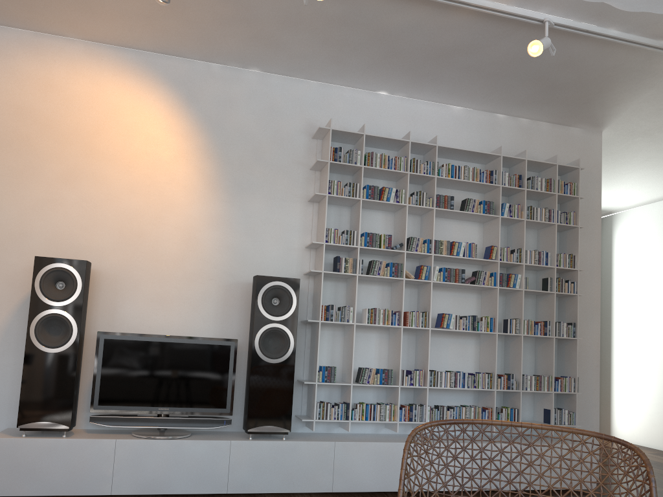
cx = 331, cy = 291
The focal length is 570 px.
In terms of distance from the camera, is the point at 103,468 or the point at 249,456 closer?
the point at 103,468

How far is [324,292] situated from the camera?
3.98 meters

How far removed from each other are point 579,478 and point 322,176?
2.81 m

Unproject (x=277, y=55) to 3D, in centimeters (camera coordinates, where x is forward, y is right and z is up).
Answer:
(375, -35, 154)

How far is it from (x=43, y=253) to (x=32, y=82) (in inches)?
42.6

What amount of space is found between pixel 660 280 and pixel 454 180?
12.0 ft

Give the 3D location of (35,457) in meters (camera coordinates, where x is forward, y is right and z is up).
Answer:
(3.11, -1.61, -0.90)

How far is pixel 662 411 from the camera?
20.3 ft

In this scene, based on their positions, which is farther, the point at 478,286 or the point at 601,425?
the point at 601,425

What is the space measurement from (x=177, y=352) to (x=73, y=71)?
6.30ft

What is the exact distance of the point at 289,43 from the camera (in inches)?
141

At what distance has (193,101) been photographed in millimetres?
3846

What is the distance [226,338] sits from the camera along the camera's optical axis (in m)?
3.59

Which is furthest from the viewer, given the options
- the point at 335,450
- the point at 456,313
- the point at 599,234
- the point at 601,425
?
the point at 601,425

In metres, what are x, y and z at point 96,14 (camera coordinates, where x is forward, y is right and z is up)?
(3.38, -1.39, 1.64)

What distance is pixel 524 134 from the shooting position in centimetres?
451

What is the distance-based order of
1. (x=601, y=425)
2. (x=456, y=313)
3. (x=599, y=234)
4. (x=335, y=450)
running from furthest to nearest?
(x=601, y=425) → (x=599, y=234) → (x=456, y=313) → (x=335, y=450)

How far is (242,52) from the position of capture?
3724 mm

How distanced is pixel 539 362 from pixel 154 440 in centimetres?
280

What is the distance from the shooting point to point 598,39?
11.0 feet

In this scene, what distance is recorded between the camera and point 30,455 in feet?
10.2

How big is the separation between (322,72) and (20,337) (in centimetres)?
259

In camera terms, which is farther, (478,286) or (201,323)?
(478,286)
